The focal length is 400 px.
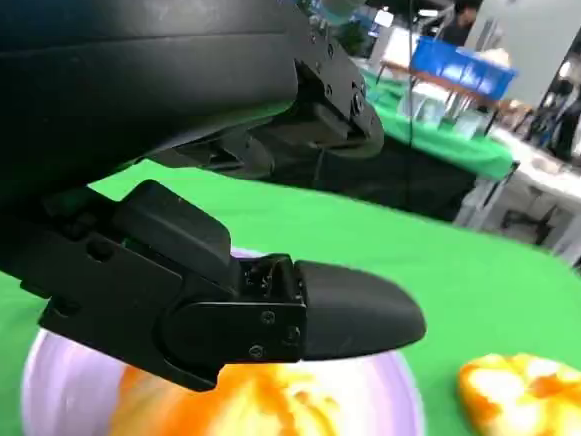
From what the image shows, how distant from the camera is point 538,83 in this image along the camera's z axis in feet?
3.595

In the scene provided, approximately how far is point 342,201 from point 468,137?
53.5cm

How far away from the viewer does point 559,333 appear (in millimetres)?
381

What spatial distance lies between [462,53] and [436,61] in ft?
0.188

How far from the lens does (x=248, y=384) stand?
167 millimetres

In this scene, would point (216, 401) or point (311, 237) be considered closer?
point (216, 401)

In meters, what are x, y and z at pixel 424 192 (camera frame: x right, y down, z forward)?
(0.310, -0.059, 0.900)

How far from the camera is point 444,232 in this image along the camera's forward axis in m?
0.532

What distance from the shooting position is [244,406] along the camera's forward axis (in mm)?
156

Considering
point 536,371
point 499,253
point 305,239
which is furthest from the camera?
point 499,253

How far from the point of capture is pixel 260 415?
0.511 ft

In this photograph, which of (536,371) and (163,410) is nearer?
(163,410)

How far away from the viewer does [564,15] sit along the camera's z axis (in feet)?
3.416

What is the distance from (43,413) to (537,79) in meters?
1.336

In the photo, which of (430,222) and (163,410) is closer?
(163,410)

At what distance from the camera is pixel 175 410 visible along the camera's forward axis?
15.1 centimetres

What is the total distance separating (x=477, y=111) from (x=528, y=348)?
718 millimetres

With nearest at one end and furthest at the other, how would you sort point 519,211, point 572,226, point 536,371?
point 536,371 → point 572,226 → point 519,211

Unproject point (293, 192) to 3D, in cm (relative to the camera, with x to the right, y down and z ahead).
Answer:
(0.4, -3.2, 49.0)

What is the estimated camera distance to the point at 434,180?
0.888m

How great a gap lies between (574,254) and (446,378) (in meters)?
1.127

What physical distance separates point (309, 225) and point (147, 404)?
28.6 centimetres

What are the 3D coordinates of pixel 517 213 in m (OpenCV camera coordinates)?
(1.838, -0.037, 3.106)
